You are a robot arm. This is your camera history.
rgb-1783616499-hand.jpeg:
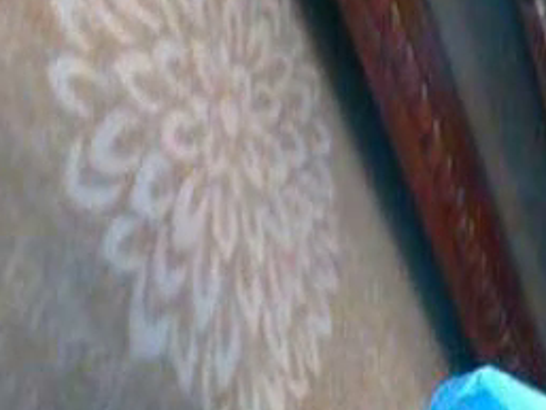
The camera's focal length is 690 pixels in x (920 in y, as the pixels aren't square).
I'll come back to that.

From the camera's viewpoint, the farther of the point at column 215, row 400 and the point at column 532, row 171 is the point at column 532, row 171.
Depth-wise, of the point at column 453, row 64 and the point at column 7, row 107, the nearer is the point at column 7, row 107.
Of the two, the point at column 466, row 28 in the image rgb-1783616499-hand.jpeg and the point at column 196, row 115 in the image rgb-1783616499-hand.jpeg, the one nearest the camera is the point at column 196, row 115 in the image rgb-1783616499-hand.jpeg.
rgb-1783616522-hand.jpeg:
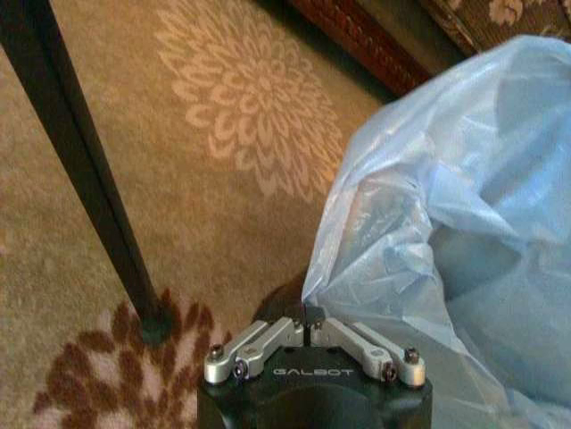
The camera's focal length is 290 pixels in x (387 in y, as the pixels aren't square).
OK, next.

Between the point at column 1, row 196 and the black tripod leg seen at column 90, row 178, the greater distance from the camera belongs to the point at column 1, row 196.
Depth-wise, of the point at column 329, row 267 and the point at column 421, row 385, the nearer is the point at column 421, row 385.
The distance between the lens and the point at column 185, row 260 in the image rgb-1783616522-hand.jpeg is 38.0 cm.
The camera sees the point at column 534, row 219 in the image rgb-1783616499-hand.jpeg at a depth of 84.1 cm.
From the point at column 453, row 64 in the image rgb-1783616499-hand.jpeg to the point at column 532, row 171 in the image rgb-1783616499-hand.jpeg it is 13.8 cm.
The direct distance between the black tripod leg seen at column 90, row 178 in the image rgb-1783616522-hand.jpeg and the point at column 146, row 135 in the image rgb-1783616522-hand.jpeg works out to 27.2 cm.
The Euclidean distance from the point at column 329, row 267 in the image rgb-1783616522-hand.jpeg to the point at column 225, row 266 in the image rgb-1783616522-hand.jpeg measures 23.6 cm.
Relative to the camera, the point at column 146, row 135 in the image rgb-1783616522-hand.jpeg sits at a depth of 41.7 cm.
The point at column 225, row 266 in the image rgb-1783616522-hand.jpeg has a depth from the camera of 41.2 cm.
